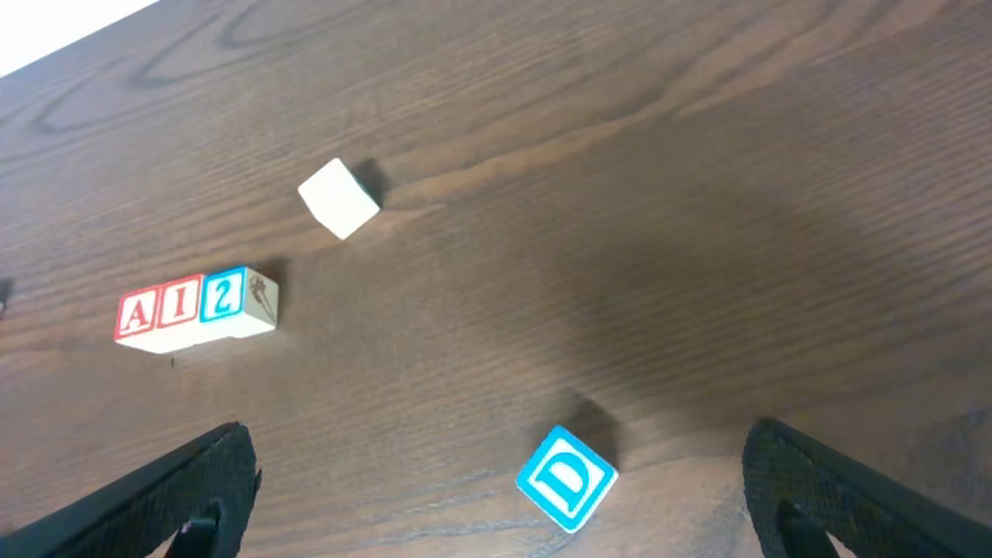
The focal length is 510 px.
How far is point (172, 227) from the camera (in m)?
0.357
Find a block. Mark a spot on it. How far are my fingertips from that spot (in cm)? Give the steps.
Where the fingertips would meet: at (490, 461), depth ≈ 9.5 cm
Block: at (566, 479), depth ≈ 19.9 cm
Forward = object depth - fingertip depth = 19.9 - 9.5 = 10.4 cm
Right of the fingertips ≈ 3.0 cm
Down from the fingertips ≈ 4.5 cm
Total distance = √(forward² + right² + down²) = √(10.4² + 3.0² + 4.5²) = 11.7 cm
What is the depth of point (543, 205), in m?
0.282
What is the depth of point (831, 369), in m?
0.214
